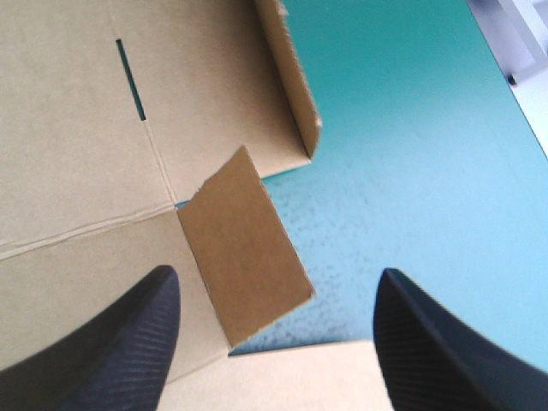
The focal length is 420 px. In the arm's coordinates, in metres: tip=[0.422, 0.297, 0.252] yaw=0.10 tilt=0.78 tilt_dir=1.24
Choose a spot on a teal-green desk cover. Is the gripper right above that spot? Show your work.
Teal-green desk cover: at (425, 180)
Spot straight below the gripper: (176, 314)
Offset right in the picture ≈ 0.198 m
Offset up in the picture ≈ 0.115 m
Picture right, in the arm's axes = (cos(yaw), sin(yaw)) = (cos(0.10), sin(0.10)) = (0.995, 0.100)
Picture up, in the arm's axes = (-sin(yaw), cos(yaw)) = (-0.100, 0.995)
Move = offset right × picture right + offset up × picture up = 0.198 × (0.995, 0.100) + 0.115 × (-0.100, 0.995) = (0.186, 0.134) m
Target = tip + move = (0.422, 0.297) + (0.186, 0.134) = (0.608, 0.431) m
Length of the move = √(0.186² + 0.134²) = 0.229 m
Lined up (within 0.02 m)? 0.229 ≥ 0.02, so no
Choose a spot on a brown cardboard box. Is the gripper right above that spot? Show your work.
Brown cardboard box: at (99, 162)
Spot straight below the gripper: (176, 314)
Offset right in the picture ≈ -0.055 m
Offset up in the picture ≈ 0.088 m
Picture right, in the arm's axes = (cos(yaw), sin(yaw)) = (cos(0.10), sin(0.10)) = (0.995, 0.100)
Picture up, in the arm's axes = (-sin(yaw), cos(yaw)) = (-0.100, 0.995)
Move = offset right × picture right + offset up × picture up = -0.055 × (0.995, 0.100) + 0.088 × (-0.100, 0.995) = (-0.064, 0.082) m
Target = tip + move = (0.422, 0.297) + (-0.064, 0.082) = (0.358, 0.379) m
Length of the move = √((-0.064)² + 0.082²) = 0.104 m
Lined up (within 0.02 m)? 0.104 ≥ 0.02, so no
